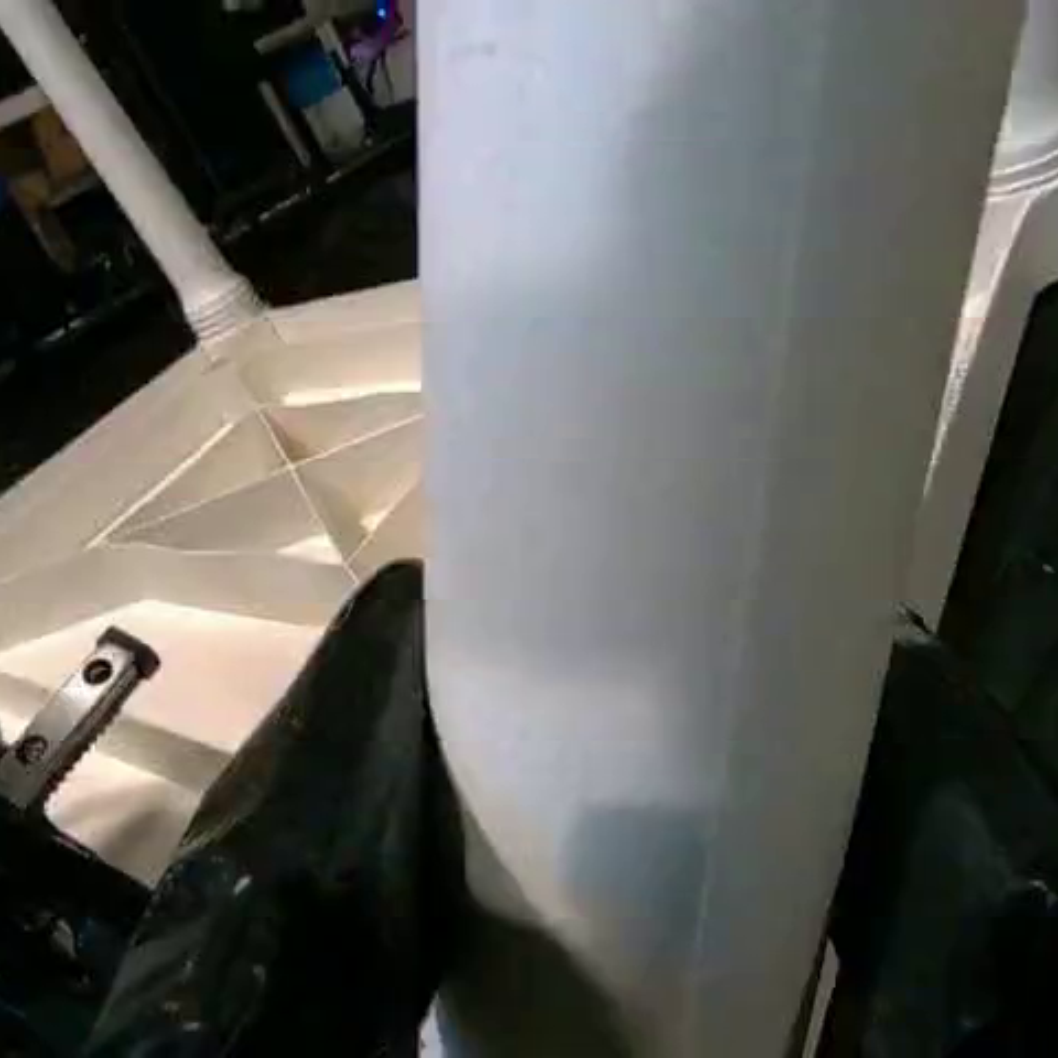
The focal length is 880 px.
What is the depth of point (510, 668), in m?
0.06
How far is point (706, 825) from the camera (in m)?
0.06
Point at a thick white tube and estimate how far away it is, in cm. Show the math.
Pixel: (115, 164)
Edges: (98, 173), (144, 143)
Apparent size = sqrt((144 - 98)^2 + (173 - 143)^2) = 55 px
Physical size: about 3.7 cm
Distance from the camera = focal length * physical size / apparent size = 880 * 3.7 / 55 = 59.2 cm
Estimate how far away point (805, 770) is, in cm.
6.2
